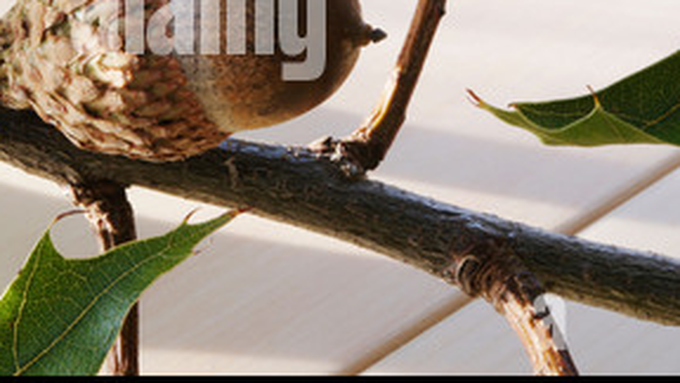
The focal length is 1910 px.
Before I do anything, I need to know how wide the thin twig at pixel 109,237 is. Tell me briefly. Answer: Something like 2 mm.
